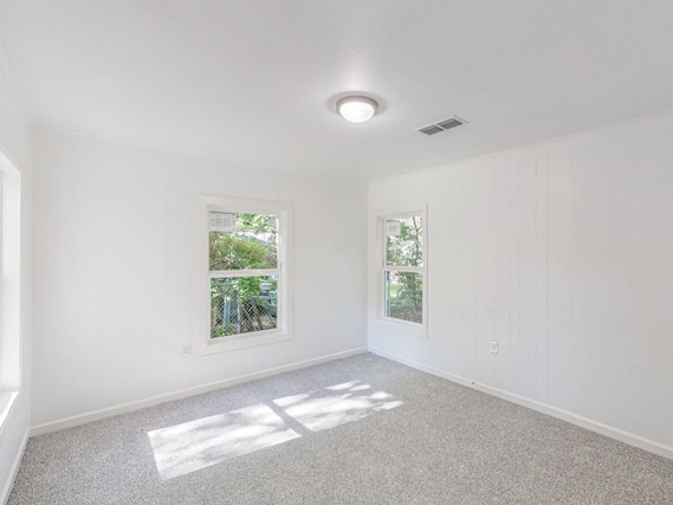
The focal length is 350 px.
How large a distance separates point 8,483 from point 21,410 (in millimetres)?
503

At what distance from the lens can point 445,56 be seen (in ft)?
5.73

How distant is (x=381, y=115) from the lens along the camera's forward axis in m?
2.49

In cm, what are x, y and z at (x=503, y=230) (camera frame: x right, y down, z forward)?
(158, -21, 331)

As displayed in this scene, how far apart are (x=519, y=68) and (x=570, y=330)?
6.94 ft

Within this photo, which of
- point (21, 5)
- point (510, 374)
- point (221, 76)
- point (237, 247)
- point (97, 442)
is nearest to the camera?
point (21, 5)

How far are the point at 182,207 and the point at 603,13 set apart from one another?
10.8 feet

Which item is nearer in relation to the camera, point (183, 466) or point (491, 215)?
point (183, 466)

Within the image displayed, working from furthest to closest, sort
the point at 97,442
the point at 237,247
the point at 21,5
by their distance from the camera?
the point at 237,247 → the point at 97,442 → the point at 21,5

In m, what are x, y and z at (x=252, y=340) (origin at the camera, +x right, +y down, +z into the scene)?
(-0.92, 0.96, 3.90)

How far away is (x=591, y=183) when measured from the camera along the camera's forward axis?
2706 mm

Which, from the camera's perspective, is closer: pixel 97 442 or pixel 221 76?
pixel 221 76

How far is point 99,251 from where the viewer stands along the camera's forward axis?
3.00 meters

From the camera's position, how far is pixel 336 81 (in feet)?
6.56

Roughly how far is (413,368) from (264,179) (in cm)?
279

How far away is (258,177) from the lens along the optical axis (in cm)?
391

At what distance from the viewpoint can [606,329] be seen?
2.63m

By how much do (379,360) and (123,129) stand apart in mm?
3624

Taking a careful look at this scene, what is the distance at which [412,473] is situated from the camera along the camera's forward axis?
2.20 meters

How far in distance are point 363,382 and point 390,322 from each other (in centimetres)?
106

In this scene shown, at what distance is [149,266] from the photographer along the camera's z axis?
323 centimetres

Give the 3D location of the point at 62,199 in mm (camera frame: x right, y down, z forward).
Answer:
(-2171, -421, 2846)

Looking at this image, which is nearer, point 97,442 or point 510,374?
point 97,442
